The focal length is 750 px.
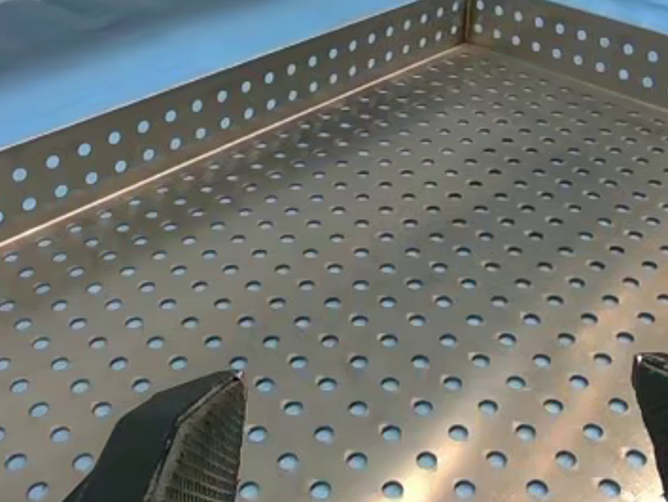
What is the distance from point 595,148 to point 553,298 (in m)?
0.117

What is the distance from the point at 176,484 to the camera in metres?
0.076

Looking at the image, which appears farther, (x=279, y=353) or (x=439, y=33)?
(x=439, y=33)

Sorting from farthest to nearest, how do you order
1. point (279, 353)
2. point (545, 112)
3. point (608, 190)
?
1. point (545, 112)
2. point (608, 190)
3. point (279, 353)

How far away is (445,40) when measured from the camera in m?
0.452

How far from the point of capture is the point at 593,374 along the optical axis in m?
0.240

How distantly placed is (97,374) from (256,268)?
73mm

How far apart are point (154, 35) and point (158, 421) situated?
0.447m

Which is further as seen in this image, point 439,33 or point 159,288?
point 439,33

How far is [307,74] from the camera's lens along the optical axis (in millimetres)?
390

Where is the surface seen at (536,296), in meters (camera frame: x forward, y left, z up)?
(0.272, -0.075, -0.017)

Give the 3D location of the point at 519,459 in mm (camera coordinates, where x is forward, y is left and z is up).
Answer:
(215, -55, -62)

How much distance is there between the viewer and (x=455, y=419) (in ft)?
0.753

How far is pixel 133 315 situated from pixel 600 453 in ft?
0.548

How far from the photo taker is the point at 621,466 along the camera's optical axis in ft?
0.690

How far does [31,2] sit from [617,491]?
19.96 inches

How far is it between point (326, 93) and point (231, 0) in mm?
180

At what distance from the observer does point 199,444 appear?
3.32 inches

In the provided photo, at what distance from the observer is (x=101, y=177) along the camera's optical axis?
0.332 metres

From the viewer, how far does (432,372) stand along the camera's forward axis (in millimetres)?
245

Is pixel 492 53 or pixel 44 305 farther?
pixel 492 53

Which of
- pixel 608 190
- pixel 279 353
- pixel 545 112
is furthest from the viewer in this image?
pixel 545 112

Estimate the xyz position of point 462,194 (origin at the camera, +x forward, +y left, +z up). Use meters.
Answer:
(0.327, -0.057, 0.025)
